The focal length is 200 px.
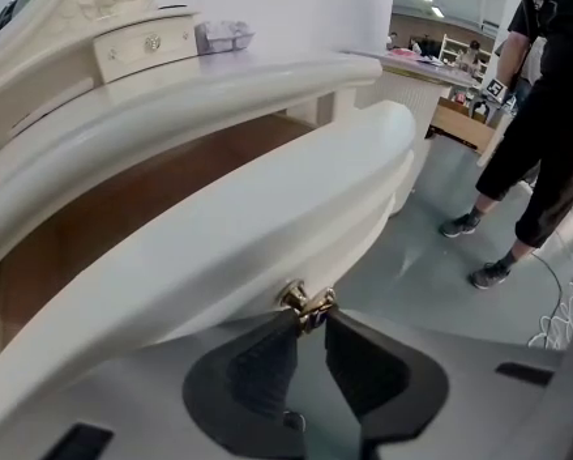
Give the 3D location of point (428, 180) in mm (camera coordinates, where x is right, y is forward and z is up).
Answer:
(1041, 1196, 351)

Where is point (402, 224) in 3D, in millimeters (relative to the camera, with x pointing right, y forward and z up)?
(638, 972, 26)

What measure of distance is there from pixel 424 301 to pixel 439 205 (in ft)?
2.267

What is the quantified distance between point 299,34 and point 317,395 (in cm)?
123.9

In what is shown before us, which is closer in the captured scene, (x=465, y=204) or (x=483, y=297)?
(x=483, y=297)

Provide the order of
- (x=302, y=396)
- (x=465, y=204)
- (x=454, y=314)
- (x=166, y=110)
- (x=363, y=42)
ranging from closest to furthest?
(x=166, y=110), (x=302, y=396), (x=454, y=314), (x=363, y=42), (x=465, y=204)

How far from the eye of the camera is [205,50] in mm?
273

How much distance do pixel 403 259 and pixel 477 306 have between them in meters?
0.440

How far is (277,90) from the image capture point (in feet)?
0.367

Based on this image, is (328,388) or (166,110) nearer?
(166,110)

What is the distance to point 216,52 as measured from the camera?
0.283 m

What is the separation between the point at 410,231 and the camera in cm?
93.8

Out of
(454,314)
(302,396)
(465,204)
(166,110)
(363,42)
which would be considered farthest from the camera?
(465,204)

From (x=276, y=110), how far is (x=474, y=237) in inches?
53.61

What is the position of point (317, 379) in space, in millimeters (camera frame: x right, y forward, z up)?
(94, 580, -511)

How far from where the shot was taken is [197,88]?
84 mm

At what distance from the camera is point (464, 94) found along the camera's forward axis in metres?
1.680

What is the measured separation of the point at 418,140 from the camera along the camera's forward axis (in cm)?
62.6

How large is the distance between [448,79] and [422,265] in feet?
2.599

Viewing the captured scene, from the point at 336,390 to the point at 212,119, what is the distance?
31.12 inches

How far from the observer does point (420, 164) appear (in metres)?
0.749

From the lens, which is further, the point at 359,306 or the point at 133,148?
the point at 359,306

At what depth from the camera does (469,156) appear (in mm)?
1446
